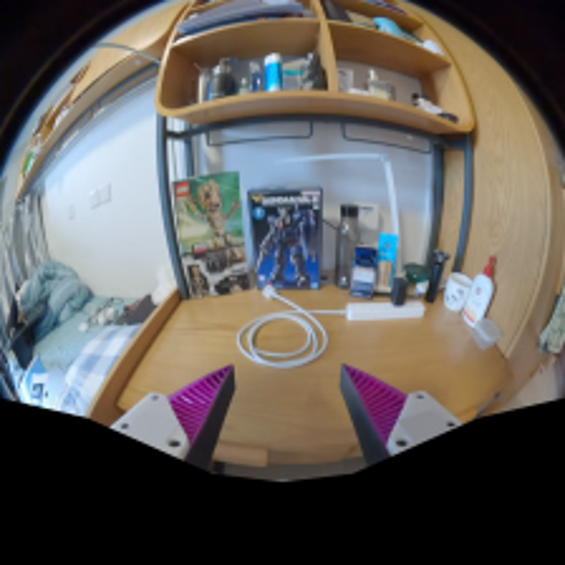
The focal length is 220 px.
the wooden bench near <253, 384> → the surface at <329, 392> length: 5 inches
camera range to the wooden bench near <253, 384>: 15 inches
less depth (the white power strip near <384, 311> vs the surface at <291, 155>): the white power strip near <384, 311>
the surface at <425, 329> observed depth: 18 inches
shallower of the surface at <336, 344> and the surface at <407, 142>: the surface at <336, 344>
